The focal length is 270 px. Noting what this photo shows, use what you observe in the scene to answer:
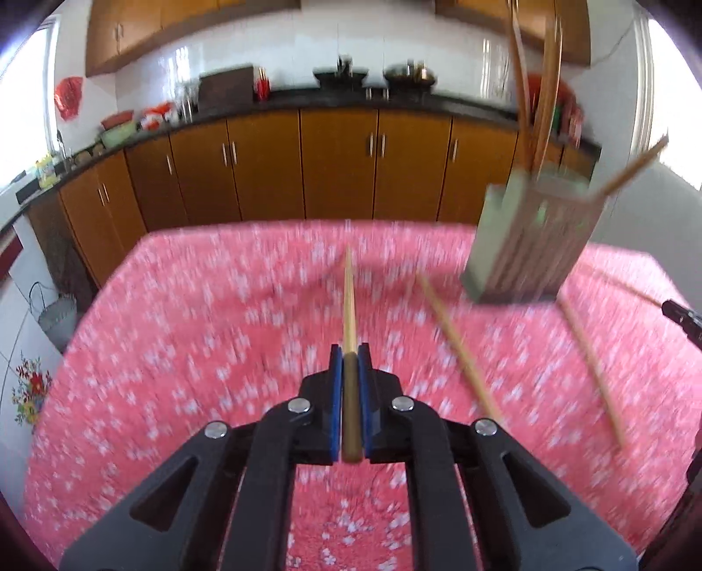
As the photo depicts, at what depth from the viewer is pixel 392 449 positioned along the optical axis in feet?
0.217

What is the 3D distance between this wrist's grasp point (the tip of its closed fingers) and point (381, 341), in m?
0.098

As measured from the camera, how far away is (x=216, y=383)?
0.604ft

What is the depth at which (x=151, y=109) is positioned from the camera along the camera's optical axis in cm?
127.1

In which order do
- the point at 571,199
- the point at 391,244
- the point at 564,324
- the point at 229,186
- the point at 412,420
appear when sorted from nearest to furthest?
the point at 412,420 < the point at 571,199 < the point at 564,324 < the point at 391,244 < the point at 229,186

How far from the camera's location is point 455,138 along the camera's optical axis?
1.159m

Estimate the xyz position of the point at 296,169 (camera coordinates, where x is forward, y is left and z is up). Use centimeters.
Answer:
(128.0, 27.3, 60.4)

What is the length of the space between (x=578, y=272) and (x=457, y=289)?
25.4cm

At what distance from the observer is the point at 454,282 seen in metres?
0.283

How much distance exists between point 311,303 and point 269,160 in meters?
1.242

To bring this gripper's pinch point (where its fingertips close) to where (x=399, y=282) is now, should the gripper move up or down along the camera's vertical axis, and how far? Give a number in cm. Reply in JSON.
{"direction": "up", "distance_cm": 4.0}

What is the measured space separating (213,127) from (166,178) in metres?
0.453

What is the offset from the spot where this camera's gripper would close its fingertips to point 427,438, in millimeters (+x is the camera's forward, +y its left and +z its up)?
(-68, -21, -6)

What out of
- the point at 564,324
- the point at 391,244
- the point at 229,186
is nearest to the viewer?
the point at 564,324

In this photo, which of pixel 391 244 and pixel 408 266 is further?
pixel 391 244

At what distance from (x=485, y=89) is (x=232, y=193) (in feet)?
6.065

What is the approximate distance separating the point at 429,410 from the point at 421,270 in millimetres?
236

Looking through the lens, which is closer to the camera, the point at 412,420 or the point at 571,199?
the point at 412,420

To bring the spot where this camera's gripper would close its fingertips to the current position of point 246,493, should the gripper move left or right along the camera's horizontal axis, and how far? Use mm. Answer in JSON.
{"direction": "left", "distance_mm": 23}

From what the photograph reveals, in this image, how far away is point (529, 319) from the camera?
24.1cm

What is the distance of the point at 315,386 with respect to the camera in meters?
0.090

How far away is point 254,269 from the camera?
291 mm

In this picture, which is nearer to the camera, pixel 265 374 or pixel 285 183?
pixel 265 374

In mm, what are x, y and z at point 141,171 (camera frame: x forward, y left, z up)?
(1177, 1282, 706)

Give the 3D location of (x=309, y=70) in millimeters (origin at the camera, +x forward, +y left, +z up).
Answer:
(1318, 258, 1397)

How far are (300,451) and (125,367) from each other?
0.230 meters

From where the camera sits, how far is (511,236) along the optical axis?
0.683ft
